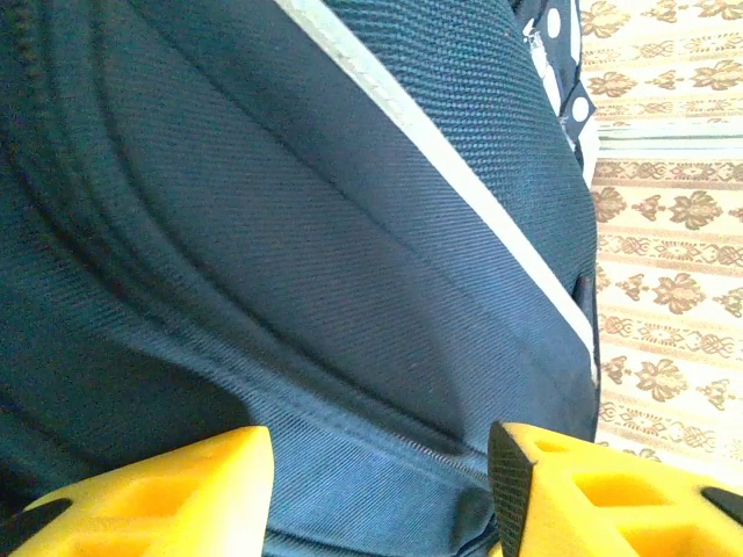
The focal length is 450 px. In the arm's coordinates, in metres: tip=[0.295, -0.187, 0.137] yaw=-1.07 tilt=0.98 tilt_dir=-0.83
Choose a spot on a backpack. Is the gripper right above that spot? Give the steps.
Backpack: at (290, 232)
Going straight down, the gripper lands at: (364, 437)
Gap right in the picture ~ -0.012 m
Gap up in the picture ~ 0.045 m
Picture right, in the arm's axes = (cos(yaw), sin(yaw)) = (cos(-1.07), sin(-1.07)) = (0.480, -0.877)
Picture up, in the arm's axes = (-sin(yaw), cos(yaw)) = (0.877, 0.480)
Move = gap right * picture right + gap up * picture up = -0.012 * (0.480, -0.877) + 0.045 * (0.877, 0.480) = (0.034, 0.032) m
New position = tip + move = (0.295, -0.187) + (0.034, 0.032) = (0.329, -0.155) m
Length of the move = sqrt(0.034**2 + 0.032**2) = 0.047 m
Lined up (within 0.02 m)? 0.047 >= 0.02, so no
